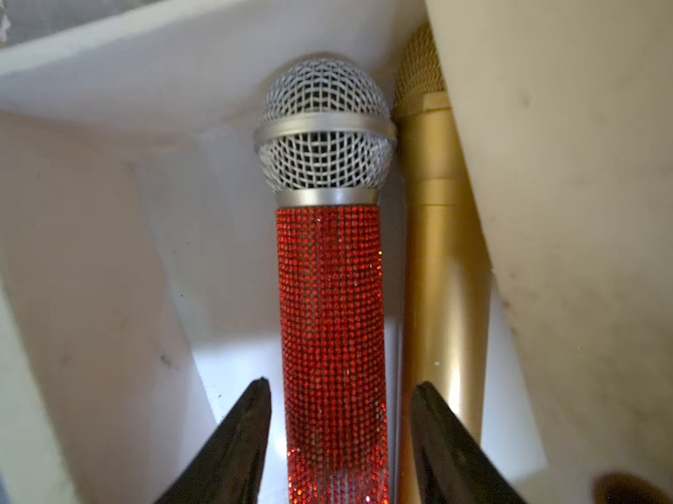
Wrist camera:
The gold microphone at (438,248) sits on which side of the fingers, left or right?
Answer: right
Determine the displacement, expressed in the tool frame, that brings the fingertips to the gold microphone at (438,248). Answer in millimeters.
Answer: 36 millimeters right, 35 millimeters up, 29 millimeters forward
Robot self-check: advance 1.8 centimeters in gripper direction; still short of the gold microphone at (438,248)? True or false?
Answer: true
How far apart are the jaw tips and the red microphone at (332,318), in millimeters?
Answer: 25 millimeters
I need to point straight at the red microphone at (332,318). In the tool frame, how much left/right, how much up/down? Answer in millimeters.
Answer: 1 millimeter left, 24 millimeters up
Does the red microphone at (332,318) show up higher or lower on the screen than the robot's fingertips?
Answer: higher
